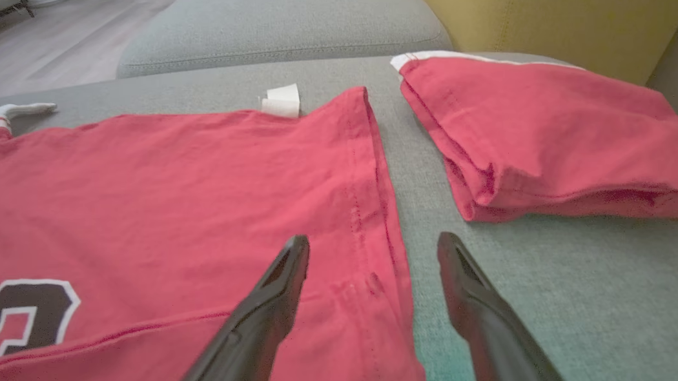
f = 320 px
Input: Out of point (19, 135) and point (602, 339), which one is the farther away?
Output: Farther: point (19, 135)
Input: Given point (35, 341) and point (253, 15), return the one farther from the camera.
Output: Point (253, 15) sits farther back.
Input: depth of point (132, 195)
Output: About 18.9 centimeters.
Input: How much distance separates the camera from point (646, 136)?
Output: Maybe 14.6 centimeters.
Input: Give me the depth of point (102, 43).
Output: Estimated at 173.4 centimeters.
